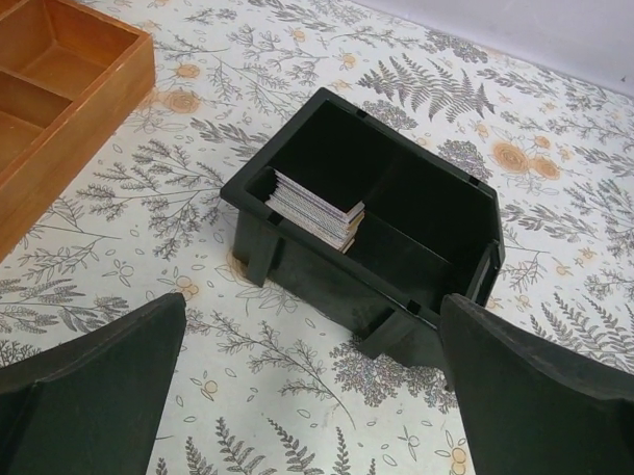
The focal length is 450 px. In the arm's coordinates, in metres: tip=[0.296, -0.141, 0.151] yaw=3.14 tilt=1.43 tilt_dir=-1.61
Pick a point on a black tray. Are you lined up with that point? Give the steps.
Black tray: at (314, 269)
Where the gripper would land if lowered straight down: (258, 402)
Offset right in the picture ~ 0.021 m
Offset up in the picture ~ 0.066 m
Picture right, in the arm's axes = (cos(yaw), sin(yaw)) = (cos(3.14), sin(3.14)) = (-1.000, 0.002)
Picture up, in the arm's axes = (-sin(yaw), cos(yaw)) = (-0.002, -1.000)
Move = offset right * picture right + offset up * picture up = 0.021 * (-1.000, 0.002) + 0.066 * (-0.002, -1.000) = (-0.021, -0.066) m
New position = tip + move = (0.296, -0.141) + (-0.021, -0.066) = (0.275, -0.207) m
Distance to move = sqrt((-0.021)**2 + (-0.066)**2) = 0.069 m
Lined up (within 0.02 m)? 0.069 >= 0.02, so no
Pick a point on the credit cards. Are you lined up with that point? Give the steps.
Credit cards: at (314, 210)
Where the gripper would land if lowered straight down: (258, 402)
Offset right in the picture ~ 0.019 m
Offset up in the picture ~ 0.103 m
Picture right, in the arm's axes = (cos(yaw), sin(yaw)) = (cos(3.14), sin(3.14)) = (-1.000, 0.002)
Picture up, in the arm's axes = (-sin(yaw), cos(yaw)) = (-0.002, -1.000)
Move = offset right * picture right + offset up * picture up = 0.019 * (-1.000, 0.002) + 0.103 * (-0.002, -1.000) = (-0.019, -0.103) m
New position = tip + move = (0.296, -0.141) + (-0.019, -0.103) = (0.277, -0.244) m
Distance to move = sqrt((-0.019)**2 + (-0.103)**2) = 0.105 m
Lined up (within 0.02 m)? 0.105 >= 0.02, so no
